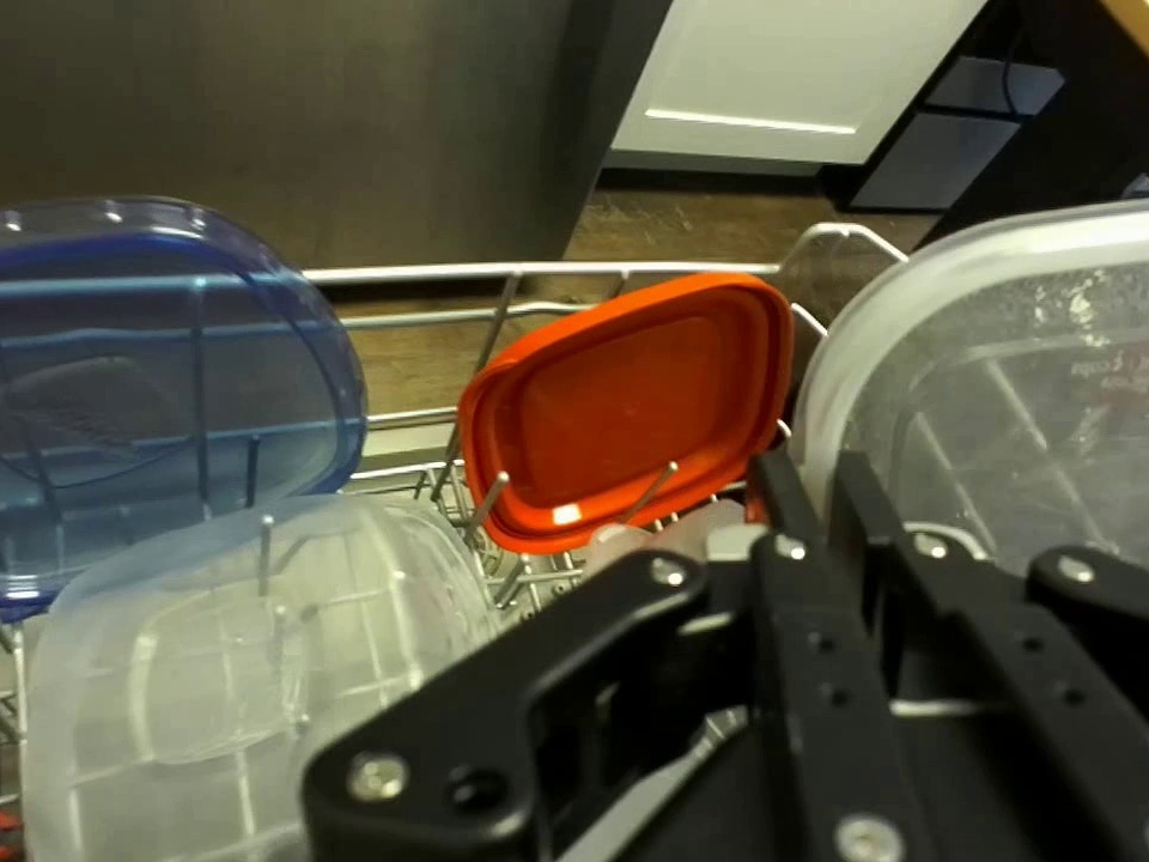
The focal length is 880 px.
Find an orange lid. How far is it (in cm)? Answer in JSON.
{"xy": [633, 414], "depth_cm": 42.8}
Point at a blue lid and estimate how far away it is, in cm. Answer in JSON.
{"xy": [111, 408], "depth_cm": 29.4}
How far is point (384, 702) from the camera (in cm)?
31.1
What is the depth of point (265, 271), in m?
0.273
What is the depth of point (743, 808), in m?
0.083
